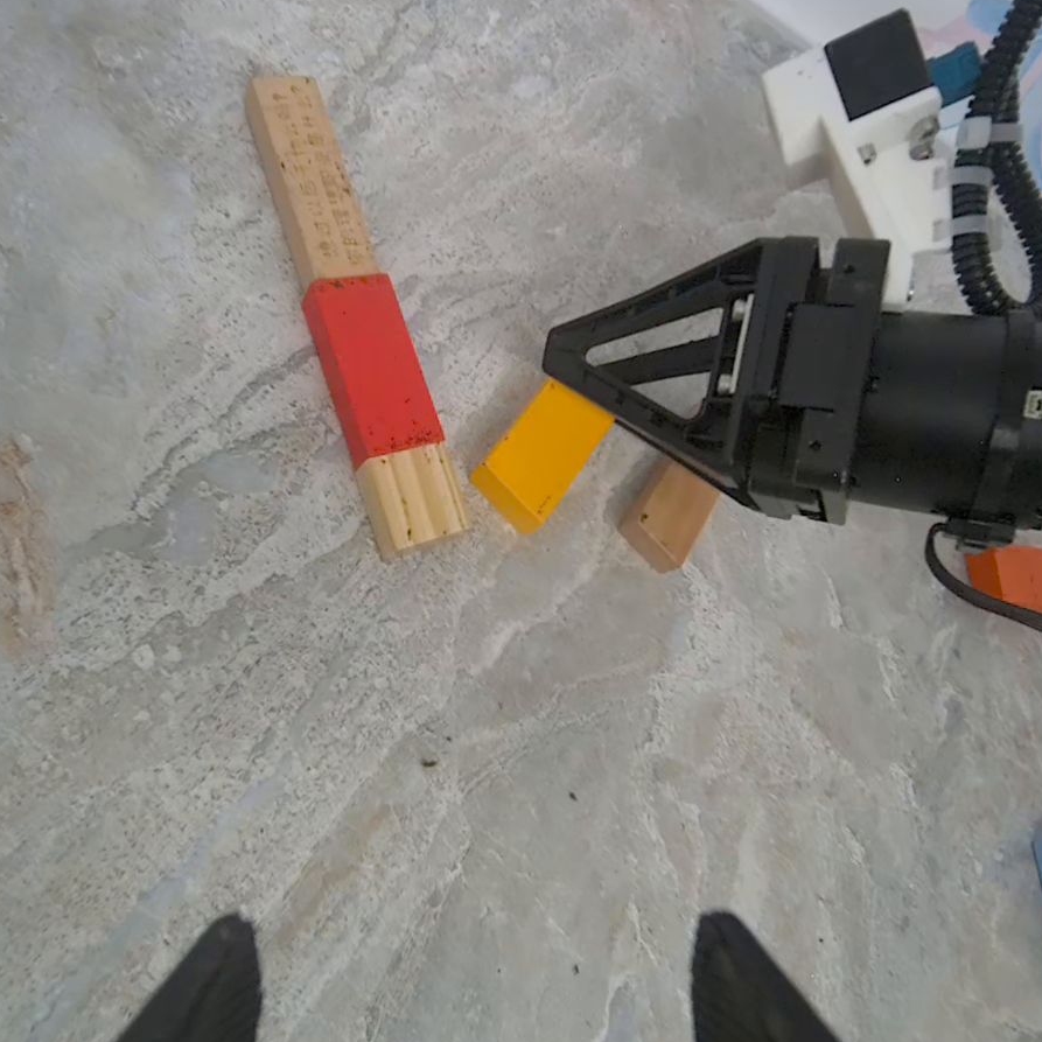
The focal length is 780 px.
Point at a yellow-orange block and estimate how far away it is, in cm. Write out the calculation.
Location: (415, 503)
Edge pixels: (400, 452), (426, 544)
Size in pixels = sqrt((426 - 400)^2 + (544 - 452)^2) = 96 px
Real size: about 2.9 cm
Distance from the camera = focal length * real size / size in pixels = 780 * 2.9 / 96 = 23.6 cm
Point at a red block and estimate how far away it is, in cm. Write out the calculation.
Location: (352, 314)
Edge pixels: (343, 279), (399, 450)
Size in pixels = sqrt((399 - 343)^2 + (450 - 279)^2) = 180 px
Real size: about 5.8 cm
Distance from the camera = focal length * real size / size in pixels = 780 * 5.8 / 180 = 25.1 cm
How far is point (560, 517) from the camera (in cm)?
29.2
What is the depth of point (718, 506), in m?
0.329
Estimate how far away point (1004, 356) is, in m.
0.212
